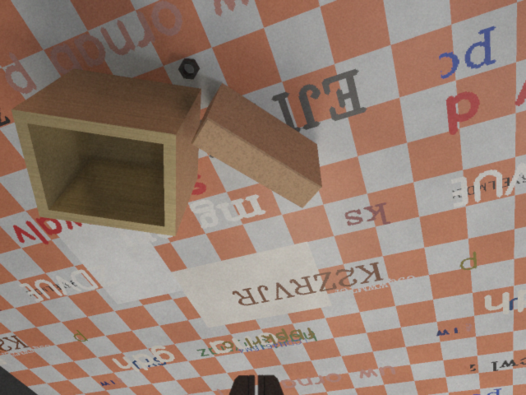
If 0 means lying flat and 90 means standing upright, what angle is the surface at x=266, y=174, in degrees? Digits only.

0

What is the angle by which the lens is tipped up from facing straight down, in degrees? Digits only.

36

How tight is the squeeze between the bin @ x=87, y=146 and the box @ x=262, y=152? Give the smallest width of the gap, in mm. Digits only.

4

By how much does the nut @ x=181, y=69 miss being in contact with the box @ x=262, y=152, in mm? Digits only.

14

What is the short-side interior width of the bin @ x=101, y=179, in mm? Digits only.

50

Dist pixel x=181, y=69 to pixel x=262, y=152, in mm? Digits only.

69

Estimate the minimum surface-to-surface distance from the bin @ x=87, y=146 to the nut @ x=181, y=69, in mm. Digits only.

6

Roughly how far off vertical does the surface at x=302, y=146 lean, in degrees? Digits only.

0

